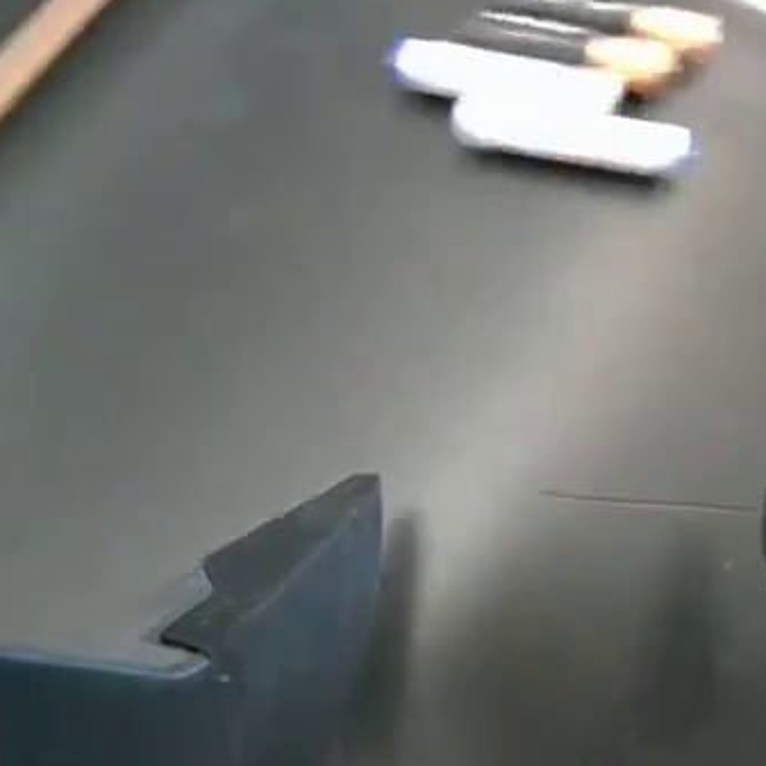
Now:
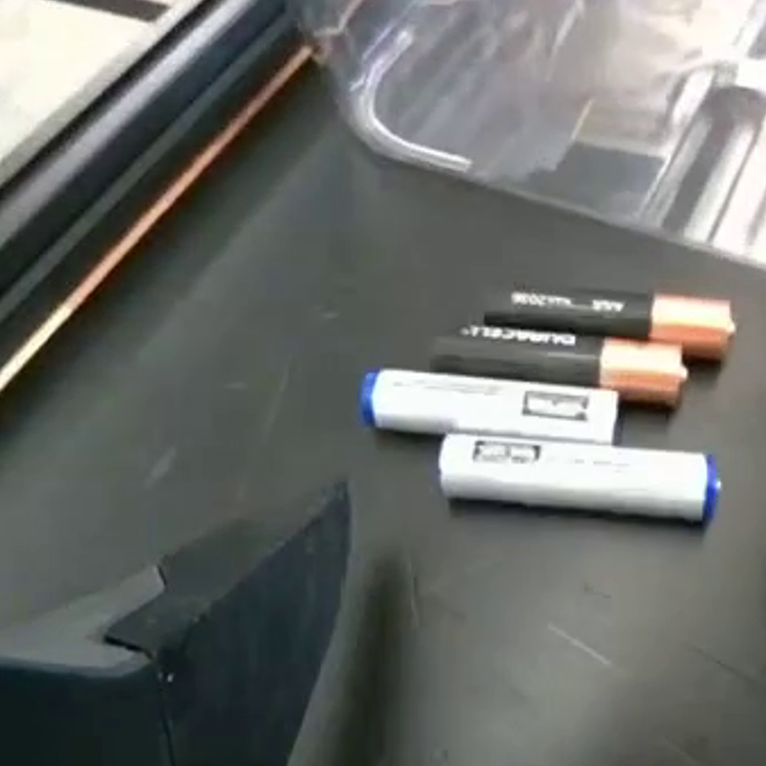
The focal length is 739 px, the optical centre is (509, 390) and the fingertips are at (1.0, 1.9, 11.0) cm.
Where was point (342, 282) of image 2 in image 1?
out of view
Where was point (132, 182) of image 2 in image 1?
out of view
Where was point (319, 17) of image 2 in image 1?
out of view
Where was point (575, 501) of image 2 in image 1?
[574, 158]
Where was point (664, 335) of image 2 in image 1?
[662, 38]
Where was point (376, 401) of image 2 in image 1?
[400, 64]
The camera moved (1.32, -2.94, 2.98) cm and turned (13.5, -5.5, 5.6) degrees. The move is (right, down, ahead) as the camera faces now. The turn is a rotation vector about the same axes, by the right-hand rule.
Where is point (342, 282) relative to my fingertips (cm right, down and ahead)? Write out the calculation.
In image 1: out of view, so can't triangulate
Depth by eye ≈ 15.4 cm
Right of the camera = (x - centre x) * depth / focal length = (342 - 509) * 15.4 / 739 = -3.5 cm
Down from the camera = (y - centre y) * depth / focal length = (282 - 390) * 15.4 / 739 = -2.3 cm
From the fingertips = (right, down, depth) - fingertips = (-3.5, -2.3, 15.4) - (1.0, 1.9, 11.0) = (-4.5, -4.2, 4.4) cm
Between the fingers? no
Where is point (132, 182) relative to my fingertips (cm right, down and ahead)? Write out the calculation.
In image 1: out of view, so can't triangulate
Depth by eye ≈ 16.6 cm
Right of the camera = (x - centre x) * depth / focal length = (132 - 509) * 16.6 / 739 = -8.5 cm
Down from the camera = (y - centre y) * depth / focal length = (182 - 390) * 16.6 / 739 = -4.7 cm
From the fingertips = (right, down, depth) - fingertips = (-8.5, -4.7, 16.6) - (1.0, 1.9, 11.0) = (-9.5, -6.6, 5.6) cm
Between the fingers? no
